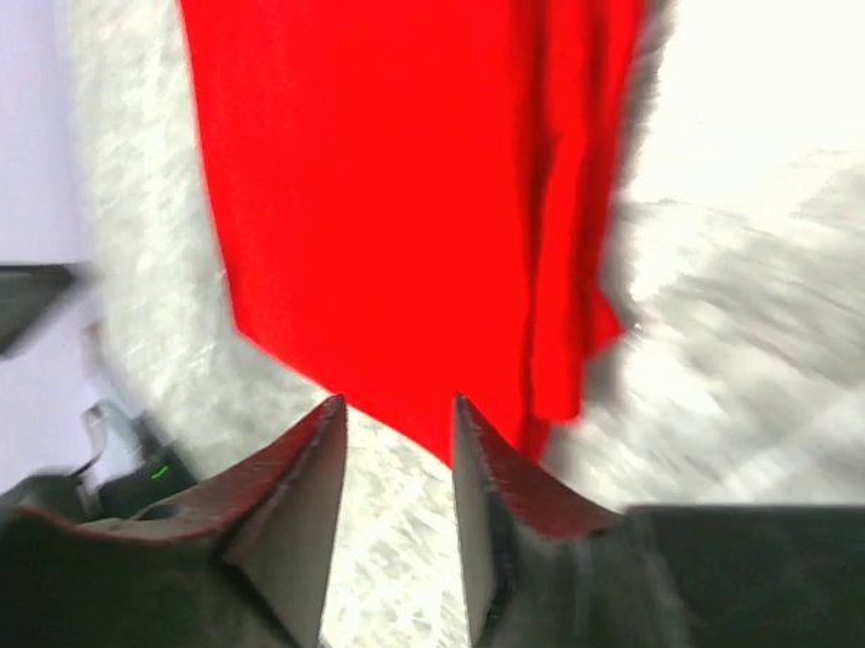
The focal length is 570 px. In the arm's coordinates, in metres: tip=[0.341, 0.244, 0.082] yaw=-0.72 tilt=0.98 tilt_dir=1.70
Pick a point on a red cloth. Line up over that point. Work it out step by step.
Red cloth: at (410, 156)
Spot straight below the gripper: (521, 368)
Error right in the image ≈ -0.055 m
Error up in the image ≈ 0.065 m
Image right, in the arm's axes = (cos(yaw), sin(yaw)) = (cos(-0.72), sin(-0.72)) = (0.752, -0.659)
Image up, in the arm's axes = (-sin(yaw), cos(yaw)) = (0.659, 0.752)
Move = error right × image right + error up × image up = -0.055 × (0.752, -0.659) + 0.065 × (0.659, 0.752) = (0.001, 0.085) m
Goal = tip + move = (0.341, 0.244) + (0.001, 0.085) = (0.342, 0.329) m
Length of the move = √(0.001² + 0.085²) = 0.085 m
Lined up before the move (within 0.02 m)? 0.085 ≥ 0.02, so no
